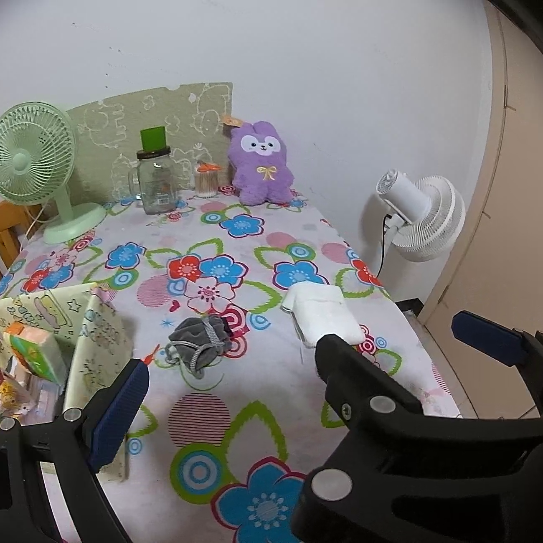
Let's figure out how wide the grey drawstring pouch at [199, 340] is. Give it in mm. 60 millimeters.
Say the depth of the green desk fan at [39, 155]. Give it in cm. 29.4 centimeters.
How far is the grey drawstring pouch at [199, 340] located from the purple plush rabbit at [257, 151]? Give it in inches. 17.3 inches.
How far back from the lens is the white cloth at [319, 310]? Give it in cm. 27.4 centimeters.
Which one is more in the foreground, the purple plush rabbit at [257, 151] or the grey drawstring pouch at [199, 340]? The grey drawstring pouch.
